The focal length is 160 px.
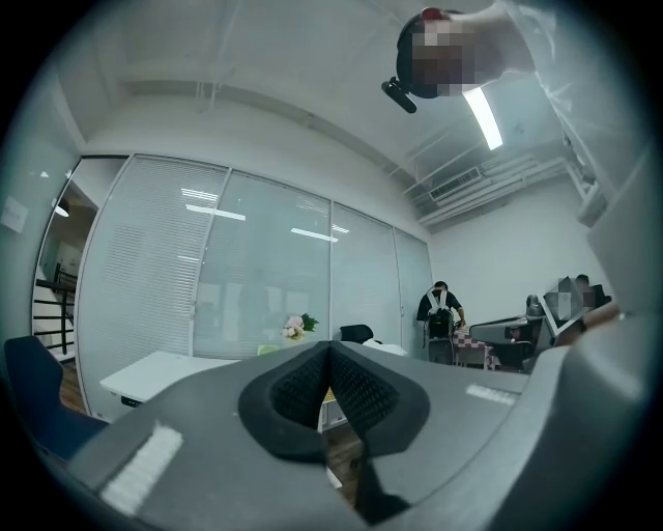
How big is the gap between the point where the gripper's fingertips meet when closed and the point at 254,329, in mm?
1139

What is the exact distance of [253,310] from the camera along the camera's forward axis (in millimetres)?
1037

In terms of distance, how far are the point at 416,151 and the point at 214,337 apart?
3.248 meters

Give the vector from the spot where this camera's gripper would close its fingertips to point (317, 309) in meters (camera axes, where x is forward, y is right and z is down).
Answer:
(1.192, -0.131, 0.330)

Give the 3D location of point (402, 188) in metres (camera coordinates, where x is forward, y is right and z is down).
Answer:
(2.688, 1.357, -1.476)

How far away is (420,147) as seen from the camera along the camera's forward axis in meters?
1.847

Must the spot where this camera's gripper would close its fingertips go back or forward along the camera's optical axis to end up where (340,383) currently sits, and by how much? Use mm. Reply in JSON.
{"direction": "back", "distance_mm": 22}

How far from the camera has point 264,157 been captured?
1.325 metres

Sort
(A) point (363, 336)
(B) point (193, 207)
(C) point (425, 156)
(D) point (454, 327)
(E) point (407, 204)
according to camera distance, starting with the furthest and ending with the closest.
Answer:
(E) point (407, 204)
(C) point (425, 156)
(D) point (454, 327)
(A) point (363, 336)
(B) point (193, 207)

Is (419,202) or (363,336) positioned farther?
(419,202)

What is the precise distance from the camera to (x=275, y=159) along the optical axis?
138.7 centimetres

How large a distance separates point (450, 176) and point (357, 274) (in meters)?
2.599

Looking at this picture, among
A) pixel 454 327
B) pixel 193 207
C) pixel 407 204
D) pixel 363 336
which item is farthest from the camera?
pixel 407 204

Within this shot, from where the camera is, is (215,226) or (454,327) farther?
(454,327)

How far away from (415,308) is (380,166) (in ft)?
7.922

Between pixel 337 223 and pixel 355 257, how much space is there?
418 mm

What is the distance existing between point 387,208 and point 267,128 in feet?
6.376

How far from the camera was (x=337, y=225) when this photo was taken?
162.8 centimetres

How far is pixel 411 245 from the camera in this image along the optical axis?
2.375m

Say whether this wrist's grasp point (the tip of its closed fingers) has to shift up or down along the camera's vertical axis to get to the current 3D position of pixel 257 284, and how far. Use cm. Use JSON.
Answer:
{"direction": "down", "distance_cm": 9.5}

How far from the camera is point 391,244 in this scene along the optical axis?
2063 mm

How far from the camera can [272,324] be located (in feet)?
3.568

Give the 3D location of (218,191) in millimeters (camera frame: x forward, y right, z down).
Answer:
(1051, -936, -605)

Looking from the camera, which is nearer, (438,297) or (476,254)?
(438,297)

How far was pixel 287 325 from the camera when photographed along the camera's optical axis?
865 mm

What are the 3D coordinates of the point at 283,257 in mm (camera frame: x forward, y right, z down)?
(1247, -398, -58)

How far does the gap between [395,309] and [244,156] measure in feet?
7.771
